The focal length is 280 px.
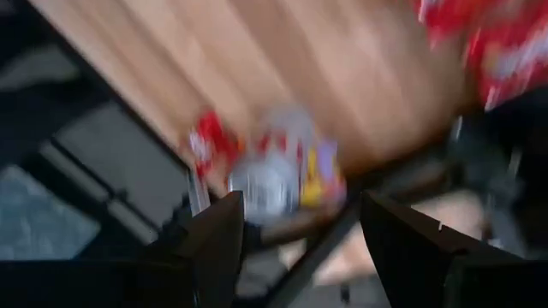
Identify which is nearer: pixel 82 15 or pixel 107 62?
pixel 82 15

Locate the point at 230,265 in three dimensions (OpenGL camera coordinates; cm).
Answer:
(-1.5, -3.5, -8.6)

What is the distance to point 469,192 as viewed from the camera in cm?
29.5

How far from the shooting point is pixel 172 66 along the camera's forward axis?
1.030 ft

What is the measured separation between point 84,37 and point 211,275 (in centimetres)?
36.1

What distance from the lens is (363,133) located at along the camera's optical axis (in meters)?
0.313

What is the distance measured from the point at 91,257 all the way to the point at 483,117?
207.0 centimetres

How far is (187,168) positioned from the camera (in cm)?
40.0

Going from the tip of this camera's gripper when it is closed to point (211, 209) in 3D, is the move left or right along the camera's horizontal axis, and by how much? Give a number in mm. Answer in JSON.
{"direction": "left", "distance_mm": 32}

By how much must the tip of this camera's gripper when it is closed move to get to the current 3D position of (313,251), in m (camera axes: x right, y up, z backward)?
(0.024, -0.080, -0.171)

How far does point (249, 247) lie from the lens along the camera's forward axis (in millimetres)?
404

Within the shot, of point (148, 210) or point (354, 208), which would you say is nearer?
point (354, 208)

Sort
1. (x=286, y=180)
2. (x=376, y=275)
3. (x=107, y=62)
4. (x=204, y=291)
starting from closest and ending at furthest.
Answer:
(x=204, y=291), (x=286, y=180), (x=107, y=62), (x=376, y=275)

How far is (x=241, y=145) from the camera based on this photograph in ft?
1.166

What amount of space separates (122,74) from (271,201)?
25.1 centimetres

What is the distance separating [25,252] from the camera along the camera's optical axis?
1.532 meters

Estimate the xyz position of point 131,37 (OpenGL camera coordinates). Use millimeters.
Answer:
(-163, 129, -304)

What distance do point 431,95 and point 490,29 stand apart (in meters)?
0.070

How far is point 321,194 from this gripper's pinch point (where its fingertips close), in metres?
0.239

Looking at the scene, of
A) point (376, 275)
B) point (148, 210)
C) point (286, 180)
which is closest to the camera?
point (286, 180)

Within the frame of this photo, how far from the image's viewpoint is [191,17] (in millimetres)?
279

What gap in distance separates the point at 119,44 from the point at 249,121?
170 millimetres

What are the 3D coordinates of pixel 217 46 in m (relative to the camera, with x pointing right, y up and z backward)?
(-0.064, 0.113, -0.291)

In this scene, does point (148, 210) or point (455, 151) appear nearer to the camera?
point (455, 151)

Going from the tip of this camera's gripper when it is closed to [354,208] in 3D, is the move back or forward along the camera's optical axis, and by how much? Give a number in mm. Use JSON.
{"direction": "forward", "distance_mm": 188}

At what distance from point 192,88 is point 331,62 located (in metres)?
0.162

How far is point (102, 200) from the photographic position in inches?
71.31
